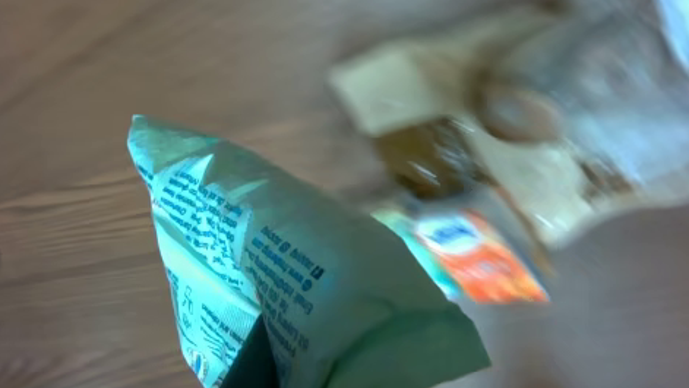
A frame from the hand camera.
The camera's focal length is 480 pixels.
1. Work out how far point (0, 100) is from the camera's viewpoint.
about 34.6 cm
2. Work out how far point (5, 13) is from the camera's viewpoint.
about 31.3 cm
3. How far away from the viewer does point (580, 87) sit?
about 23.5 cm
